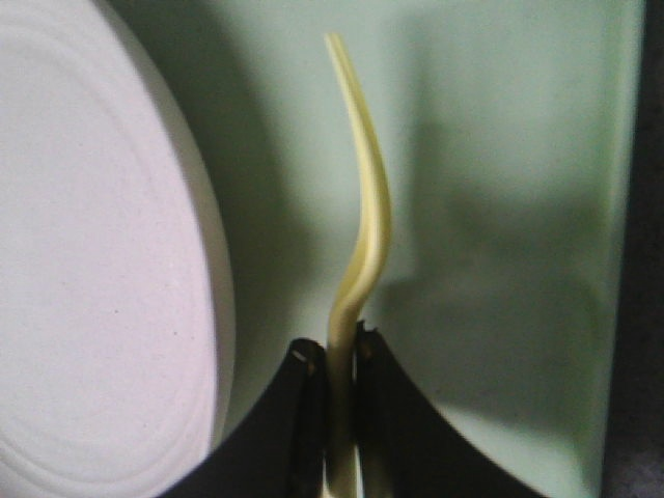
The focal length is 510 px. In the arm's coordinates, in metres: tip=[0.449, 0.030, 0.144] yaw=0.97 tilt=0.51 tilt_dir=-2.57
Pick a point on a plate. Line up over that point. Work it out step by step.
Plate: pixel (118, 331)
Going straight down, the gripper lands at: (381, 341)
Offset right in the picture ≈ -0.097 m
Offset up in the picture ≈ -0.009 m
Picture right, in the arm's axes = (cos(yaw), sin(yaw)) = (cos(0.97), sin(0.97)) = (0.565, 0.825)
Picture up, in the arm's axes = (-sin(yaw), cos(yaw)) = (-0.825, 0.565)
Move = offset right × picture right + offset up × picture up = -0.097 × (0.565, 0.825) + (-0.009) × (-0.825, 0.565) = (-0.047, -0.085) m
Goal = tip + move = (0.449, 0.030) + (-0.047, -0.085) = (0.402, -0.055) m
Length of the move = √((-0.047)² + (-0.085)²) = 0.097 m
Lined up before moving (within 0.02 m)? 0.097 ≥ 0.02, so no
